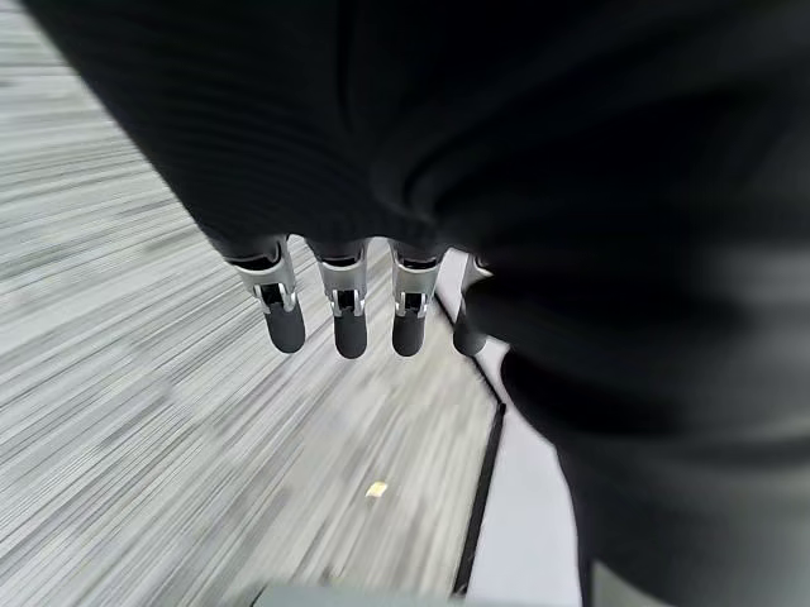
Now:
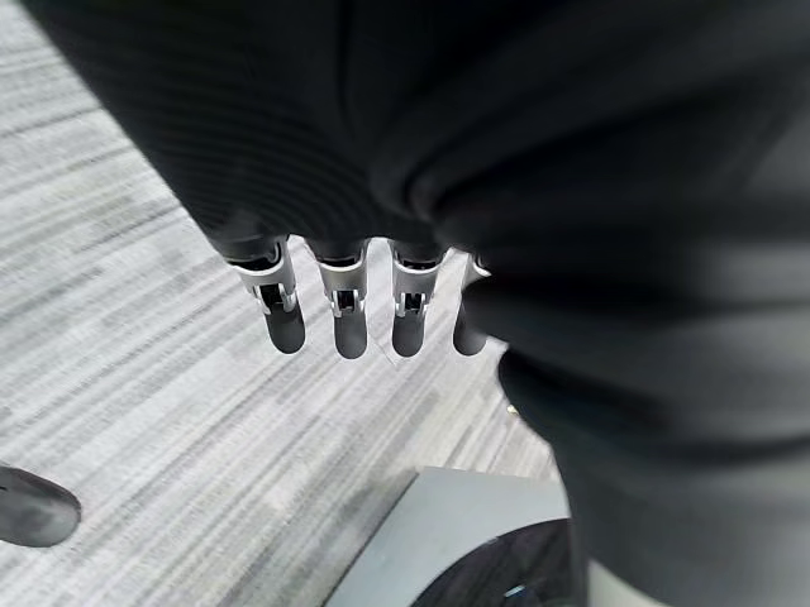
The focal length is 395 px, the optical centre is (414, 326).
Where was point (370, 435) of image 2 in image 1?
[204, 557]
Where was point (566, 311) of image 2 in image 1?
on the gripper
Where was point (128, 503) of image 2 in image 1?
out of view
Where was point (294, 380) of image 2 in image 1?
[95, 513]
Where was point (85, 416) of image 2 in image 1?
out of view
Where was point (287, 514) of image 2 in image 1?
out of view
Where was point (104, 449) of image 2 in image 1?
out of view
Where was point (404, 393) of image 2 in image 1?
[247, 497]
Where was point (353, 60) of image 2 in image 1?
on the gripper
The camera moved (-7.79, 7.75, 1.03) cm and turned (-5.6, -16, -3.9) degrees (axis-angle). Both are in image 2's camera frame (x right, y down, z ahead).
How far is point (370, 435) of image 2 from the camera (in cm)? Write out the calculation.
Same point in image 1: (204, 557)
Lens distortion: small
Without the rotation = (204, 557) rotated by (5.6, 16, 3.9) degrees = (325, 479)
Shift in x = 325 - 370 = -45 px
Pixels from centre = 325 - 414 = -89 px
Depth = (focal length * move right - pixels from centre * move ahead) / shift = (395 * (-7.79) - (-89) * 1.03) / (-45) = (-3077.05 - (-91.67)) / (-45) = -2985.38 / (-45) = 66.3 cm
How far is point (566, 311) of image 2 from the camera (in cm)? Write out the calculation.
Same point in image 1: it moves with the camera, so can't triangulate
Depth: about 6.2 cm
